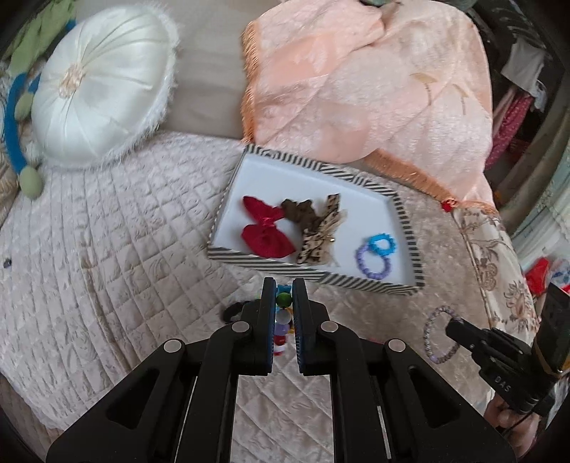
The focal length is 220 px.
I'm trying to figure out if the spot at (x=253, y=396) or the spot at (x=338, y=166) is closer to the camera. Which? the spot at (x=253, y=396)
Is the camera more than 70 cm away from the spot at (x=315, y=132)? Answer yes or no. no
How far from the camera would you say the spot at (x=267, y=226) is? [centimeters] 29.5 cm
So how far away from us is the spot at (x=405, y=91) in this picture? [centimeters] 35.8 cm
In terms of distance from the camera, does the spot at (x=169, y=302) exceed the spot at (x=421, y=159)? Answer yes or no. no
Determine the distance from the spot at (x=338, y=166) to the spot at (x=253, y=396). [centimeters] 48.5 cm
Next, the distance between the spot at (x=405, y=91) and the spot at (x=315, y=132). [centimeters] 24.2 cm
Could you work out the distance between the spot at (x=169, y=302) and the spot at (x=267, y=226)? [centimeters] 16.0 cm
